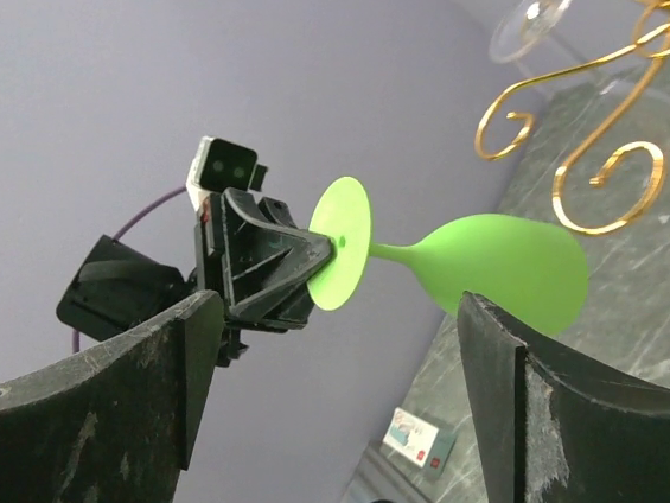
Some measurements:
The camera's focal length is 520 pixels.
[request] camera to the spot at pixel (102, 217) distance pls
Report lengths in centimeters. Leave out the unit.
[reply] 70.1
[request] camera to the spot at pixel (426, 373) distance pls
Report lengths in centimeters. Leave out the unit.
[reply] 82.3
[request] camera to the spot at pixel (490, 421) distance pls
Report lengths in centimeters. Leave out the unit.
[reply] 11.3
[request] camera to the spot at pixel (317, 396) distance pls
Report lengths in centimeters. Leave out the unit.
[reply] 81.5
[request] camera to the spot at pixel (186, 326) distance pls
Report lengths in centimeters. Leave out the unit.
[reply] 12.3
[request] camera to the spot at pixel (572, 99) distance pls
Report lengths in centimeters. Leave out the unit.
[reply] 86.0
